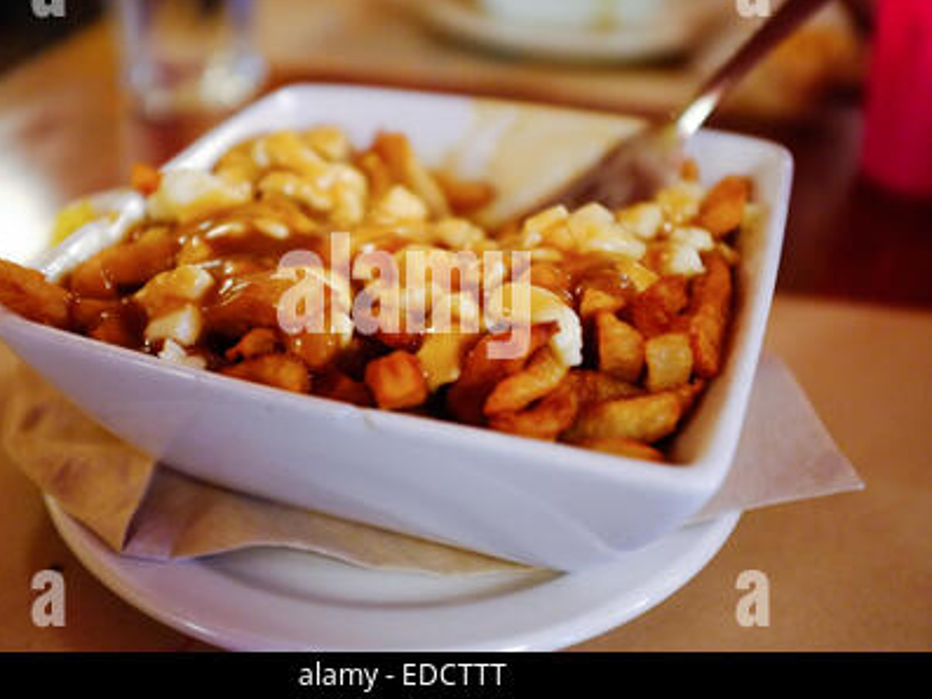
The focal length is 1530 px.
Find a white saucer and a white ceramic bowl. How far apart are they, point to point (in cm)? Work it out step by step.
White saucer: at (393, 596), depth ≈ 36.0 cm
White ceramic bowl: at (430, 451), depth ≈ 33.1 cm
Offset across the image ≈ 3.8 cm
Depth offset = 36.0 - 33.1 = 2.9 cm
Straight-line distance = √(offset across the image² + depth offset²) = √(3.8² + 2.9²) = 4.8 cm
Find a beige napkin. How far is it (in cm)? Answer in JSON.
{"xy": [245, 519], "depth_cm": 37.7}
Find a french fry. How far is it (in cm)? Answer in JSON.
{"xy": [12, 287], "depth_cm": 37.6}
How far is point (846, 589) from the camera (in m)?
0.373
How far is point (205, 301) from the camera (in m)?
0.390
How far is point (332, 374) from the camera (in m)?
0.371
